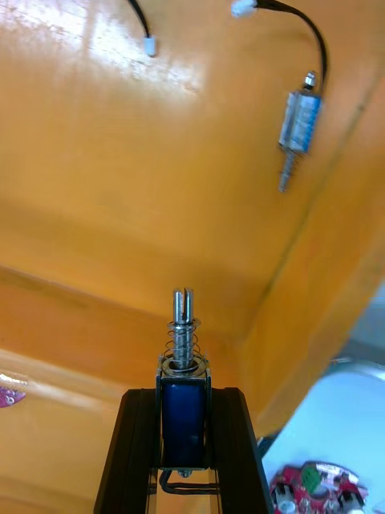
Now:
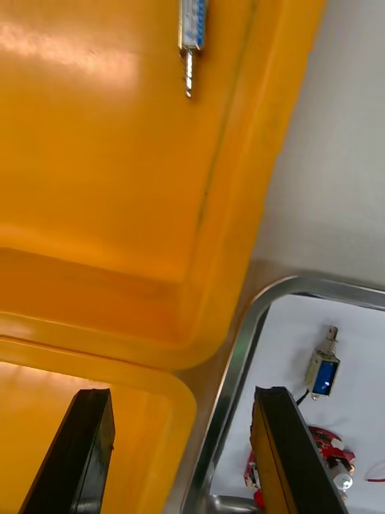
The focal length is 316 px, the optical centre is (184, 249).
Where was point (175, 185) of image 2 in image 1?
[250, 259]
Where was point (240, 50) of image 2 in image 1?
[339, 147]
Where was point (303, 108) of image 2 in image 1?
out of view
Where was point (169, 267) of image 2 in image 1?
[231, 325]
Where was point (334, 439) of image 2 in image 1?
[350, 475]
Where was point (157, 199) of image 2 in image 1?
[231, 269]
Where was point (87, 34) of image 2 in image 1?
[190, 116]
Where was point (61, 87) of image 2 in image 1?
[156, 161]
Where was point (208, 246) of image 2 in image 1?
[282, 336]
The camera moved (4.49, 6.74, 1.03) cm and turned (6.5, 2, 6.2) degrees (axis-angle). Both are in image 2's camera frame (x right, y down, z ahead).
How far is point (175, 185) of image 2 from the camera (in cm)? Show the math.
Same point in image 1: (250, 259)
Lens distortion: small
With the camera's turn undone = (250, 259) rotated by (-6.5, -2, -6.2) degrees = (242, 288)
Disparity in y = 288 - 185 = 103 px
Pixels from centre = 288 - 249 = 39 px
Depth = (focal length × move down - pixels from centre × move ahead) / disparity = (316 × 6.74 - 39 × 1.03) / 103 = (2129.84 - 40.17) / 103 = 2089.67 / 103 = 20.3 cm
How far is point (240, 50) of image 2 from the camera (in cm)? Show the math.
Same point in image 1: (339, 147)
Lens distortion: small
With the camera's turn undone = (339, 147) rotated by (-6.5, -2, -6.2) degrees = (312, 172)
Disparity in y = 172 - 50 = 122 px
Pixels from centre = 172 - 249 = -77 px
Depth = (focal length × move down - pixels from centre × move ahead) / disparity = (316 × 6.74 - (-77) × 1.03) / 122 = (2129.84 - (-79.31)) / 122 = 2209.15 / 122 = 18.1 cm
